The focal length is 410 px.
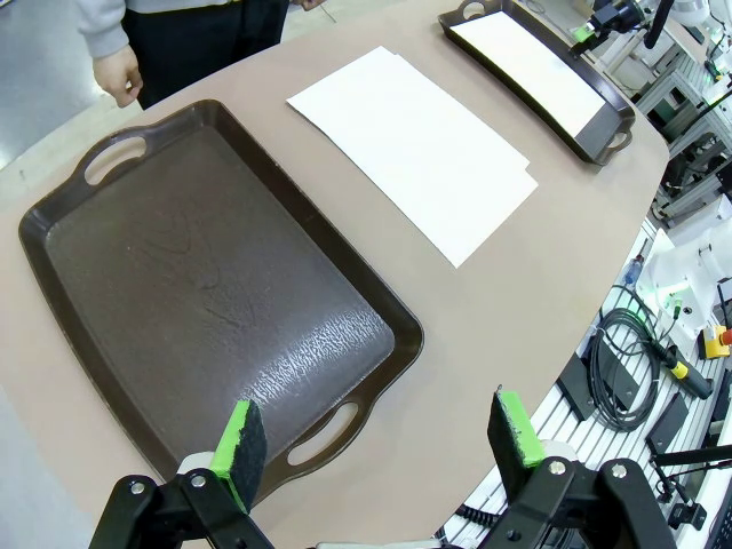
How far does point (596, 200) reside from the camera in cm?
59.1

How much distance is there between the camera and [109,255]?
37.9 centimetres

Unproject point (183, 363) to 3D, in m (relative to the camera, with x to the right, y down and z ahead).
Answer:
(-0.175, 0.080, 0.366)

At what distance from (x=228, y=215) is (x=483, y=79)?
477 millimetres

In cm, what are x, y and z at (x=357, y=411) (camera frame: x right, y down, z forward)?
(-0.8, 12.5, 38.1)

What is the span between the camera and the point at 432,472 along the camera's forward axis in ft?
1.29

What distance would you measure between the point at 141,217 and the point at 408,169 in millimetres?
326

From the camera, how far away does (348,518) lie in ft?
1.18

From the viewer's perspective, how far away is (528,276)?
504mm

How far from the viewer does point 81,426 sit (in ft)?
1.05

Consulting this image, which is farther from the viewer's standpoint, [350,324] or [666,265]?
[666,265]

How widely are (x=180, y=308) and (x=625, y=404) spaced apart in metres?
0.73

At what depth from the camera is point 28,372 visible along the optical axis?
1.044 ft

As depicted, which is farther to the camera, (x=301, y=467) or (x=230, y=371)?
(x=230, y=371)

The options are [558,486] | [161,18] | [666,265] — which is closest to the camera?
[558,486]

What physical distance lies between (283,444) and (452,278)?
262mm

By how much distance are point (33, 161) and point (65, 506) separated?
5.141 feet

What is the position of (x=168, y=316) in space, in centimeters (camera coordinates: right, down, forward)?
(-19.5, 3.6, 37.6)

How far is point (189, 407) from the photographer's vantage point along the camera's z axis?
0.35m

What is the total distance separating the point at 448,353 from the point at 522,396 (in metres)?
0.11

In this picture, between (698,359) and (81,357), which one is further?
(698,359)

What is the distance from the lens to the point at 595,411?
2.040 feet

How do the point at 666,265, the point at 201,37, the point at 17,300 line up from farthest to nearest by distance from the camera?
1. the point at 666,265
2. the point at 201,37
3. the point at 17,300
